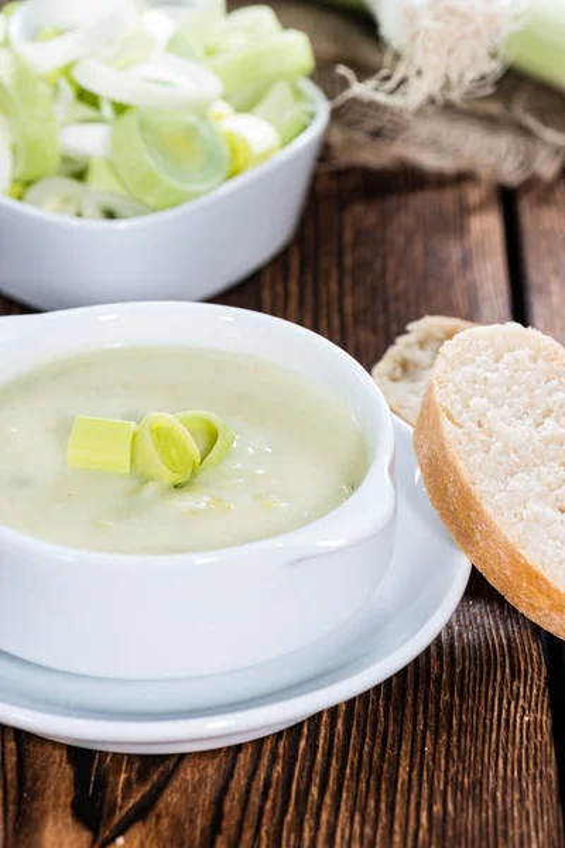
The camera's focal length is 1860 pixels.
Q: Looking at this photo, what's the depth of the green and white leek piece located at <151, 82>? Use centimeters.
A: 59.4 cm.
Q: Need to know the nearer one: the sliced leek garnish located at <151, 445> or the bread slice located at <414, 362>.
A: The sliced leek garnish.
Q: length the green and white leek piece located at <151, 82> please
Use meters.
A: 0.048 m.
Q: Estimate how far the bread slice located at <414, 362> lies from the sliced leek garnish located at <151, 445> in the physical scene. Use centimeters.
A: 14.1 cm.
